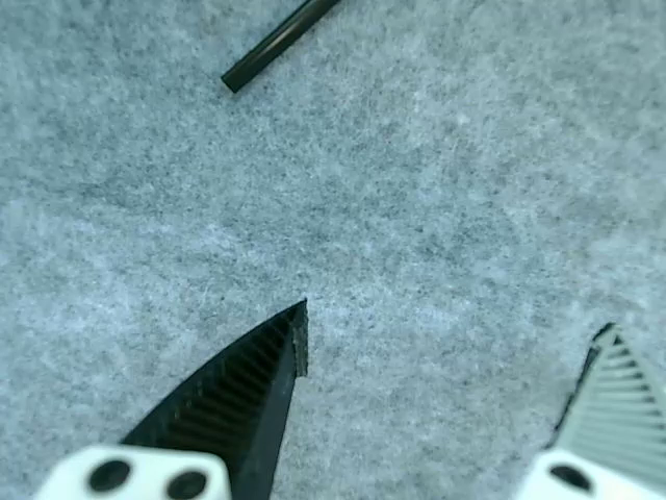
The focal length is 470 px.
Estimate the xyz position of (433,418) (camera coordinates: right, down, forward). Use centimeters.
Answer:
(2.9, 4.8, 13.6)

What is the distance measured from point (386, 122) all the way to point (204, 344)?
0.252ft

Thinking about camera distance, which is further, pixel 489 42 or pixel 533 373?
pixel 533 373

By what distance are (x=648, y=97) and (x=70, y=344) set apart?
16.3 centimetres

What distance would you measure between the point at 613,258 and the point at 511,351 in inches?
1.42

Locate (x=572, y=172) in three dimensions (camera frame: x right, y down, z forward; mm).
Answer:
(60, -20, 119)

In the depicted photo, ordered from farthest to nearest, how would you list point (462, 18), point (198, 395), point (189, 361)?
point (189, 361)
point (462, 18)
point (198, 395)

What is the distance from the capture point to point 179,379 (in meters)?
0.13

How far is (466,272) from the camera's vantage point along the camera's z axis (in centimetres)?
12.6

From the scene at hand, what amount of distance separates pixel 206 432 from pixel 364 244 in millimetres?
62

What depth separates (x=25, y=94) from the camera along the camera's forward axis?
11.6cm

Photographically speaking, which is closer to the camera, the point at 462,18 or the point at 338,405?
the point at 462,18

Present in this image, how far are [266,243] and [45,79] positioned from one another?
67mm

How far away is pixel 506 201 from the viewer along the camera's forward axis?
0.397ft

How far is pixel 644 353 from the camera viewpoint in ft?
0.43

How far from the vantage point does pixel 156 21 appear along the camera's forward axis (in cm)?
11.1

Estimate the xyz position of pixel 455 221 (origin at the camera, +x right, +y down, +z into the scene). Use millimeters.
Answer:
(32, -8, 122)

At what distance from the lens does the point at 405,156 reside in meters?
0.12

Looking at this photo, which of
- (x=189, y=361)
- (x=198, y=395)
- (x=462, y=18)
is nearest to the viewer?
(x=198, y=395)

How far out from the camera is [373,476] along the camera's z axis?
14.2cm

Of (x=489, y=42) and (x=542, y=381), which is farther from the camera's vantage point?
(x=542, y=381)

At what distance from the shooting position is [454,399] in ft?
0.44

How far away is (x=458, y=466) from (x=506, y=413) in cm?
2.2
